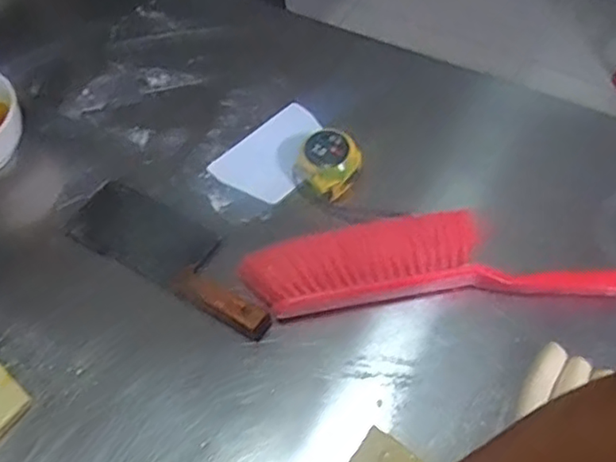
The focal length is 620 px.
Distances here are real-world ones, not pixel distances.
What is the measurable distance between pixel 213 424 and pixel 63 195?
35.8 centimetres

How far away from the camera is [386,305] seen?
669 mm

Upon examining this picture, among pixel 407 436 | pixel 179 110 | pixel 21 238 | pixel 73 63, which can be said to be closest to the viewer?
pixel 407 436

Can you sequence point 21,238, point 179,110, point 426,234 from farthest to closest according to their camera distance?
point 179,110, point 21,238, point 426,234

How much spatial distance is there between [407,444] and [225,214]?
0.334 metres

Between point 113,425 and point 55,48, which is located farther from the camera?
point 55,48

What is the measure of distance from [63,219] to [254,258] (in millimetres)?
271

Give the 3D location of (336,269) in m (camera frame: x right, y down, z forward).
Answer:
(0.029, 0.040, 0.648)

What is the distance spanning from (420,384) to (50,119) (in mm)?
595

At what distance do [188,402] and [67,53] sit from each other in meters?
0.887

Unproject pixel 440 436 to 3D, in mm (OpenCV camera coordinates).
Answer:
(126, 195, 590)

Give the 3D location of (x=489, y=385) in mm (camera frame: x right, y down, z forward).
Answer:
(179, 153, 614)

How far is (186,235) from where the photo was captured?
722 millimetres

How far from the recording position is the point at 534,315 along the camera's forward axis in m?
0.647

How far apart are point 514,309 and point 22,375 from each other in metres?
0.515

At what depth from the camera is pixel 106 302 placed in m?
0.679

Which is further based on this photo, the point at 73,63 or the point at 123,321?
the point at 73,63

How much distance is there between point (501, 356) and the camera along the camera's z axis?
2.070 feet

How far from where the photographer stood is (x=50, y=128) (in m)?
0.834

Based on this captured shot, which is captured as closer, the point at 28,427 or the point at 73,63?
the point at 28,427

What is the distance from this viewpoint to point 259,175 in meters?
0.767

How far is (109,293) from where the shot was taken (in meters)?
0.684

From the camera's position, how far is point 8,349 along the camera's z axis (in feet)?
2.145
